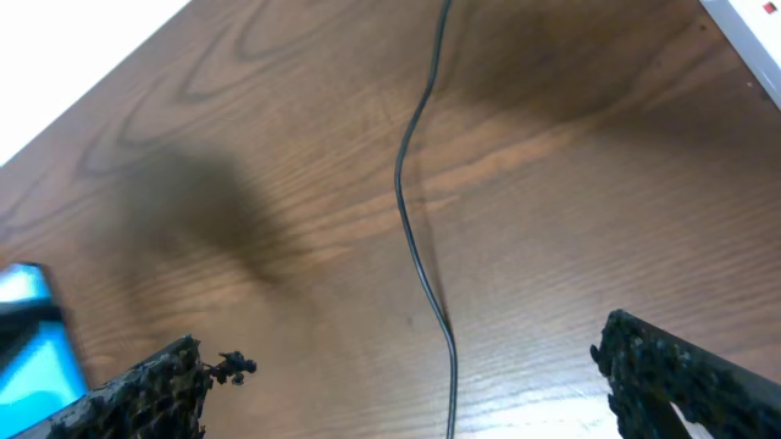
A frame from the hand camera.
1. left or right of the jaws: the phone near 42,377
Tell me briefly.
The phone near 42,377 is positioned to the gripper's left.
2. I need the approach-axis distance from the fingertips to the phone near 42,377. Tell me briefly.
The along-axis distance from the fingertips to the phone near 42,377 works out to 0.087 metres.
